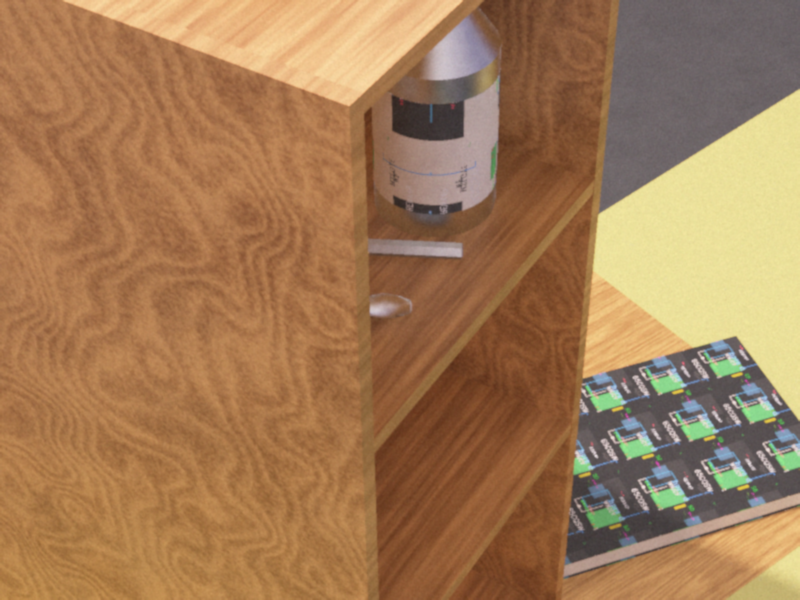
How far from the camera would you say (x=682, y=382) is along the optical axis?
1.249m

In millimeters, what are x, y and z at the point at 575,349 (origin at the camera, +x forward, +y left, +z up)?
(934, -101, -29)

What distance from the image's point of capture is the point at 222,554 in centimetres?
83.4

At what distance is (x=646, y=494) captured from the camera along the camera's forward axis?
1167 millimetres

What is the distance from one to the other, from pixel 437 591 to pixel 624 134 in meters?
1.808

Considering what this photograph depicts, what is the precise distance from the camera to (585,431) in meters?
1.212

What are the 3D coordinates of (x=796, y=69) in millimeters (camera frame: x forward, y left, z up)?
(2736, -671, 390)

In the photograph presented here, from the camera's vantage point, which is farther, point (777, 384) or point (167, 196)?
point (777, 384)

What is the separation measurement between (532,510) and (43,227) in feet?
1.418

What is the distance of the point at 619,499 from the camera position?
1164mm

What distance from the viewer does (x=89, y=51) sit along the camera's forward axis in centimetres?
64.4

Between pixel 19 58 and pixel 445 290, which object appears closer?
pixel 19 58

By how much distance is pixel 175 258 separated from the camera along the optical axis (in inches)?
27.46

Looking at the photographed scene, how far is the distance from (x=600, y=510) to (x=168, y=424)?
0.460 m

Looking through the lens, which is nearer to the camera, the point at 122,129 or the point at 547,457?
the point at 122,129

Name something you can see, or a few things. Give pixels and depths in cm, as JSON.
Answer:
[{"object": "book", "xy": [678, 454], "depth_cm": 119.5}]

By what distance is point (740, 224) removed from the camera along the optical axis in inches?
55.57

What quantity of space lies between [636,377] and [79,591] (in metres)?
0.489
